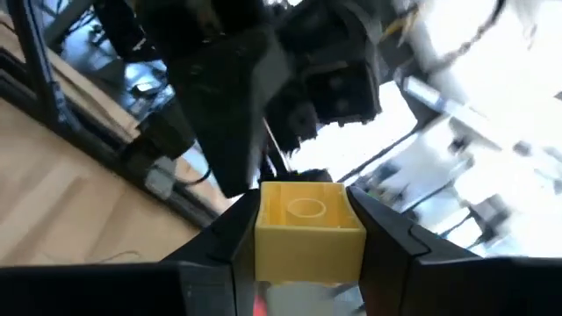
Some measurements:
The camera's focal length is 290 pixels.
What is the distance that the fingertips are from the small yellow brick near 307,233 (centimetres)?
Measured from the fingertips, the small yellow brick near 307,233 is 2.7 cm away.
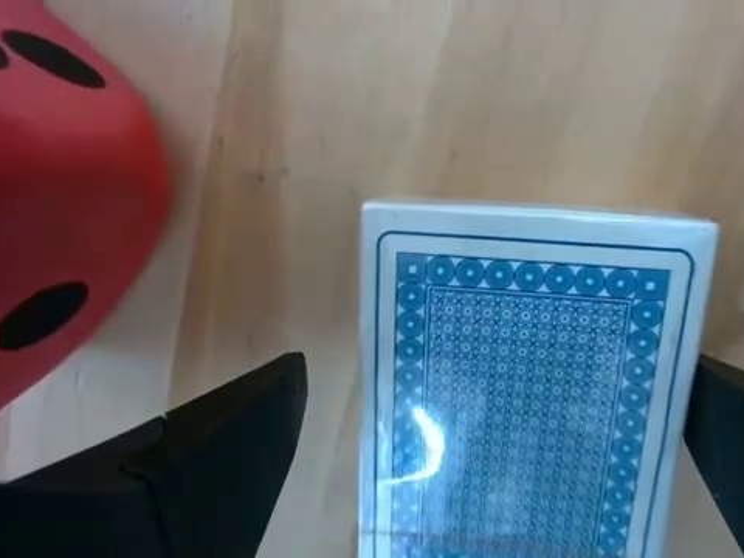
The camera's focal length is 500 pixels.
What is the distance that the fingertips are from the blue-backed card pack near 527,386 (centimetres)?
Measured from the fingertips, the blue-backed card pack near 527,386 is 1.3 cm away.
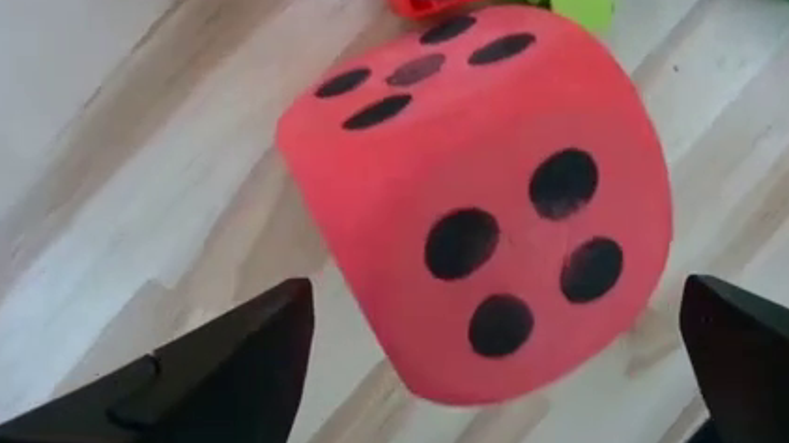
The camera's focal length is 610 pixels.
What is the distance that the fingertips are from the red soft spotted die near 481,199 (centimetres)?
Measured from the fingertips, the red soft spotted die near 481,199 is 2.1 cm away.
